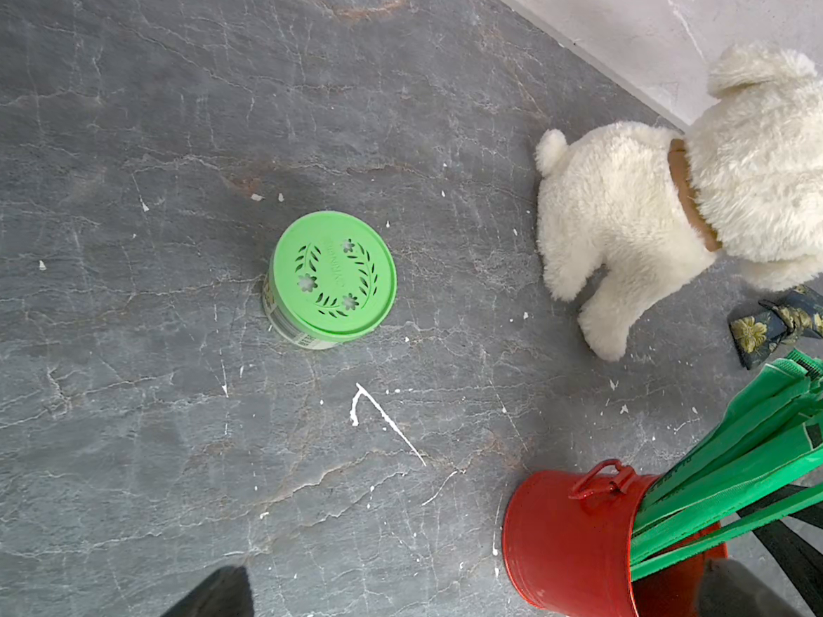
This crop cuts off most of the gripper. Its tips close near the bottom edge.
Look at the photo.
fingertip plane to the small red can - 13.8 cm.
the small red can left-right relation to gripper - Right.
sideways alignment to the green-lidded jar - 7.7 cm to the left.
the green-lidded jar distance along gripper axis - 17.7 cm.
